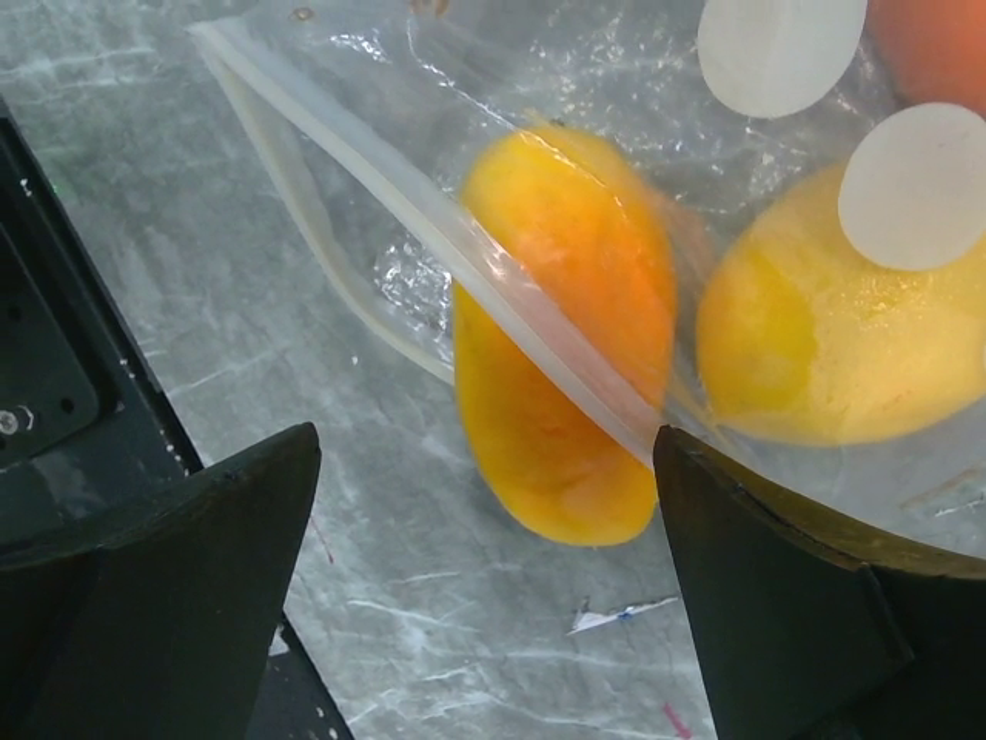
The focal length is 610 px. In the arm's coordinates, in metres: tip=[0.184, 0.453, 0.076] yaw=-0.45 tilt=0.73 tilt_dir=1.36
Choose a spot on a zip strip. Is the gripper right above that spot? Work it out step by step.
Zip strip: pixel (370, 178)
Spot straight below the gripper: (500, 422)
Offset right in the image ≈ -0.052 m
Offset up in the image ≈ 0.071 m
Image right, in the arm's axes = (cos(yaw), sin(yaw)) = (cos(-0.45), sin(-0.45)) = (0.900, -0.435)
Image up, in the arm's axes = (-sin(yaw), cos(yaw)) = (0.435, 0.900)
Move = offset right * image right + offset up * image up = -0.052 * (0.900, -0.435) + 0.071 * (0.435, 0.900) = (-0.016, 0.087) m
Target = tip + move = (0.184, 0.453) + (-0.016, 0.087) = (0.168, 0.540) m
Distance to move = sqrt((-0.016)^2 + 0.087^2) = 0.088 m
Lined up (within 0.02 m)? 0.088 >= 0.02, so no
